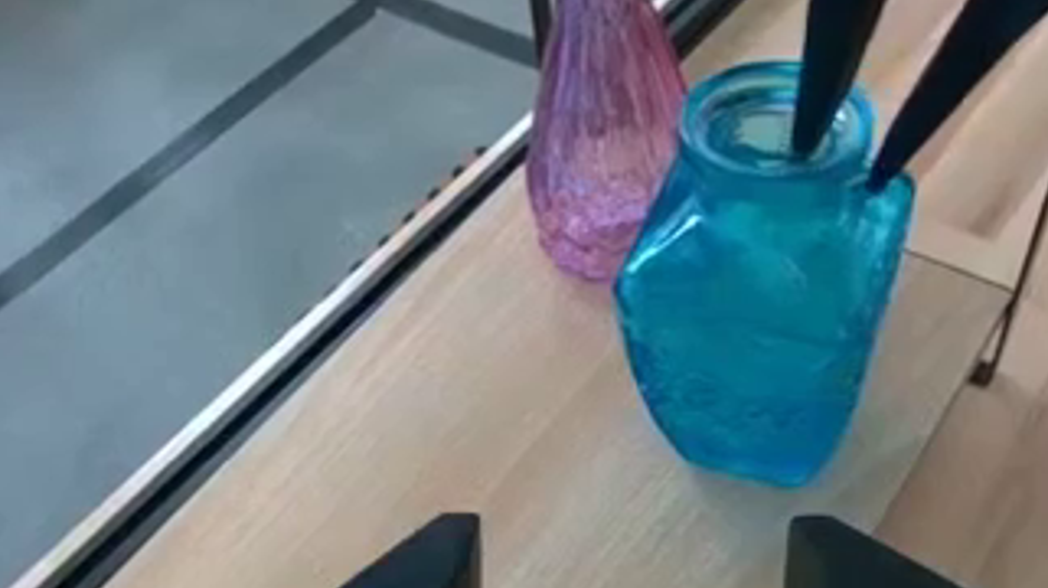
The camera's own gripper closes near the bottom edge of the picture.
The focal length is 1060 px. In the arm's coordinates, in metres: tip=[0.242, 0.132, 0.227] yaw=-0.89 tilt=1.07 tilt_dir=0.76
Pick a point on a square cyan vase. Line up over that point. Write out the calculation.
Square cyan vase: at (768, 272)
Spot straight below the gripper: below the picture
Error right in the picture ≈ 0.030 m
Error up in the picture ≈ 0.129 m
Picture right, in the arm's axes = (cos(yaw), sin(yaw)) = (cos(-0.89), sin(-0.89)) = (0.629, -0.777)
Picture up, in the arm's axes = (-sin(yaw), cos(yaw)) = (0.777, 0.629)
Move = error right × picture right + error up × picture up = 0.030 × (0.629, -0.777) + 0.129 × (0.777, 0.629) = (0.119, 0.058) m
Target = tip + move = (0.242, 0.132) + (0.119, 0.058) = (0.361, 0.190) m
Distance to move = √(0.119² + 0.058²) = 0.132 m
Lined up to begin with (within 0.02 m)? 0.132 ≥ 0.02, so no
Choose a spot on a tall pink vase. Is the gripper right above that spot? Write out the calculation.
Tall pink vase: at (599, 60)
Spot straight below the gripper: below the picture
Error right in the picture ≈ -0.009 m
Error up in the picture ≈ 0.242 m
Picture right, in the arm's axes = (cos(yaw), sin(yaw)) = (cos(-0.89), sin(-0.89)) = (0.629, -0.777)
Picture up, in the arm's axes = (-sin(yaw), cos(yaw)) = (0.777, 0.629)
Move = error right × picture right + error up × picture up = -0.009 × (0.629, -0.777) + 0.242 × (0.777, 0.629) = (0.182, 0.159) m
Target = tip + move = (0.242, 0.132) + (0.182, 0.159) = (0.424, 0.291) m
Distance to move = √(0.182² + 0.159²) = 0.242 m
Lined up (within 0.02 m)? 0.242 ≥ 0.02, so no
